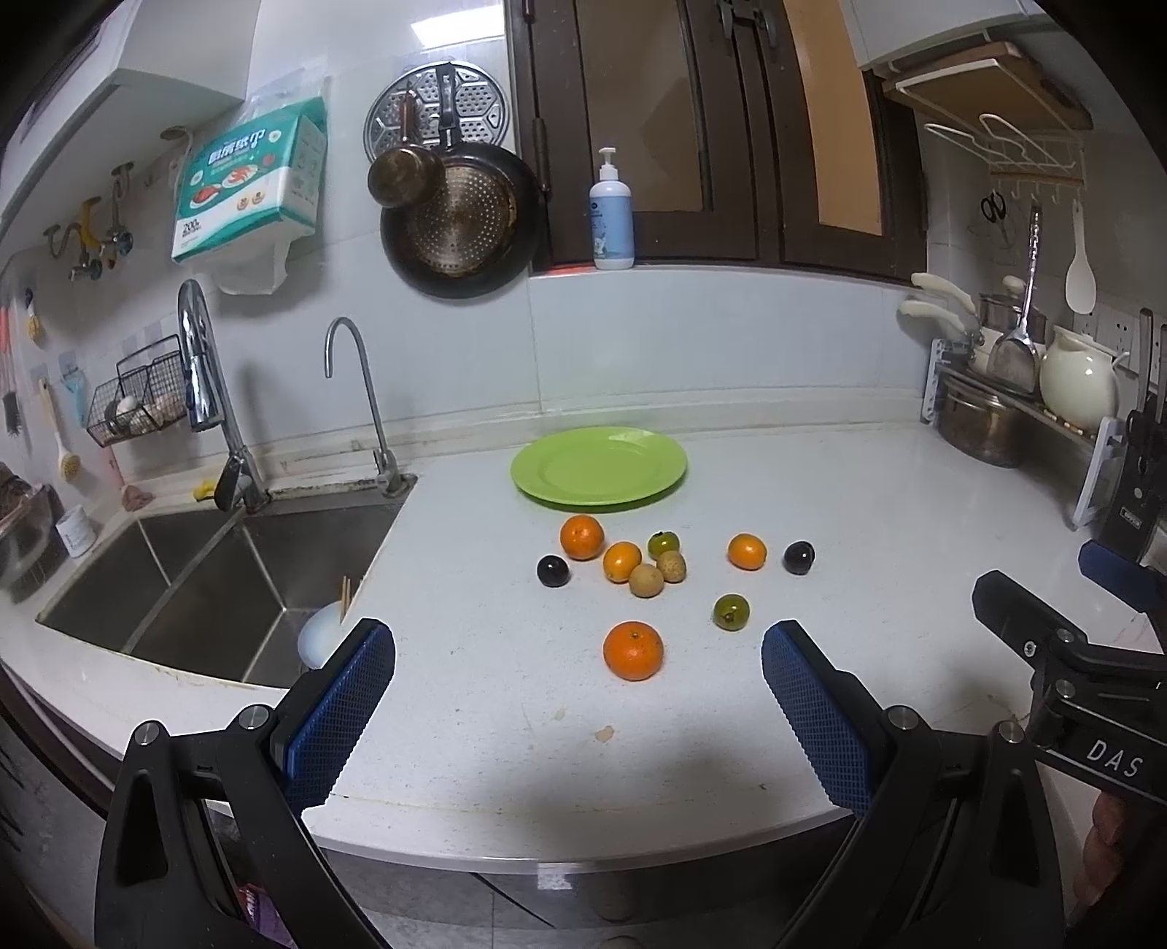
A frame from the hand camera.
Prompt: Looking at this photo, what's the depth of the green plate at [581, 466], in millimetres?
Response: 585

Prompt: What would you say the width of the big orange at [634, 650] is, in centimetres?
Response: 4.0

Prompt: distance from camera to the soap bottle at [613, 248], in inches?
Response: 22.1

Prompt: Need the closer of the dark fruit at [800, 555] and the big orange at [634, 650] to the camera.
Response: big orange

